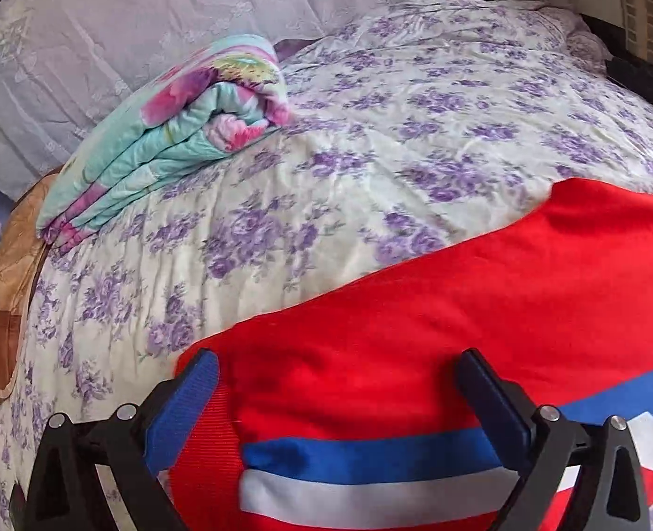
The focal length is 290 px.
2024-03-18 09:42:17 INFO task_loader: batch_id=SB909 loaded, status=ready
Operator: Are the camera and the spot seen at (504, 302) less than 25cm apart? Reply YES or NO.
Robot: YES.
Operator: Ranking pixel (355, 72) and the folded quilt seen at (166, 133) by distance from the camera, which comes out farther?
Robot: Pixel (355, 72) is the more distant one.
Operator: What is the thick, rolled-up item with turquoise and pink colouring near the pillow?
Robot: A folded quilt or blanket
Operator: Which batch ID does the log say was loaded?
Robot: The log says batch SB909 was loaded.
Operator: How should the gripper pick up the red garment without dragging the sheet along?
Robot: Pinch only a fold of its fabric
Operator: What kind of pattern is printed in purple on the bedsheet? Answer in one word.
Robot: Floral
